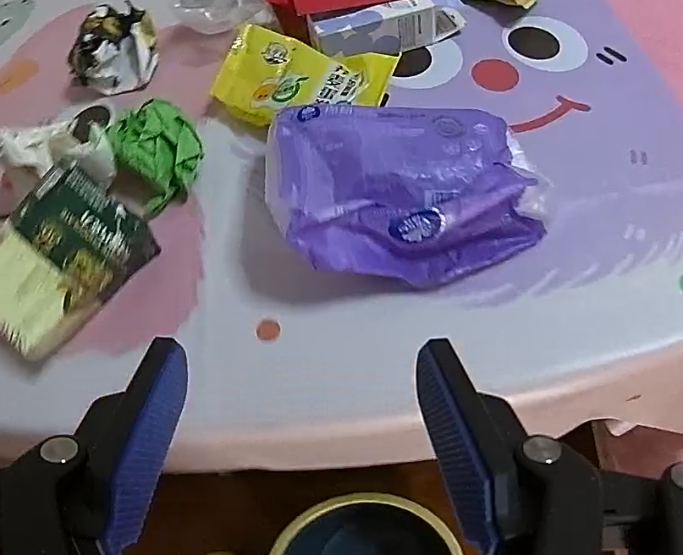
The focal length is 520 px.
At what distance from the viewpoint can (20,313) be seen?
234 mm

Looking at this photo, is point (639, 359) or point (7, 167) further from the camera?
point (7, 167)

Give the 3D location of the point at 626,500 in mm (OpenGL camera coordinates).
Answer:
(50, -40, -75)

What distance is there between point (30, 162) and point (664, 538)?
0.330 metres

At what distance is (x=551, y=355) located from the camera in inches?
9.54

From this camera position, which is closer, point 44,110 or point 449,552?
point 44,110

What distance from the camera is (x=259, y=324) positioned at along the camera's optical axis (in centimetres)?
27.0

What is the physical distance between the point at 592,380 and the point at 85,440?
9.19 inches

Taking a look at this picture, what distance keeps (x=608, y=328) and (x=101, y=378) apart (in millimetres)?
272

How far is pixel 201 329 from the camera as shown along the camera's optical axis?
273 mm

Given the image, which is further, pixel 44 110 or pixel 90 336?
pixel 44 110

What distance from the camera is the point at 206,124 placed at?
1.120 feet

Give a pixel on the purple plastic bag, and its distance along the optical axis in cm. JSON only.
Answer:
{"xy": [401, 194], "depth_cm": 24.4}

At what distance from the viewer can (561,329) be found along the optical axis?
247 millimetres

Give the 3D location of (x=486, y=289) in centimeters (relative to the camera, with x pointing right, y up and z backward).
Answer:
(7.5, -0.7, -26.3)

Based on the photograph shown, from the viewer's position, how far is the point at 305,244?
23.2 centimetres

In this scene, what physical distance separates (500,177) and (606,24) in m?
0.225

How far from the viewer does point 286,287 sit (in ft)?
0.914
